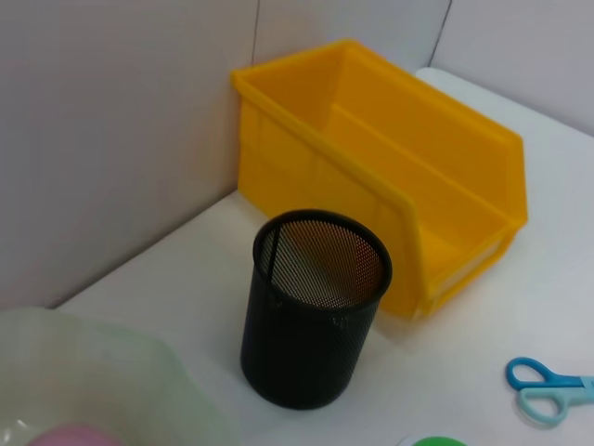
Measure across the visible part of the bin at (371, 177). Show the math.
Physical span ≈ 25.1 cm
Opposite edges: (258, 65), (497, 261)
Span in pixels = √((497 − 258)² + (261 − 65)²) = 309 px
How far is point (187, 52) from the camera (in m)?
0.389
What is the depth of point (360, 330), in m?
0.335
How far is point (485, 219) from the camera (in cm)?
47.1
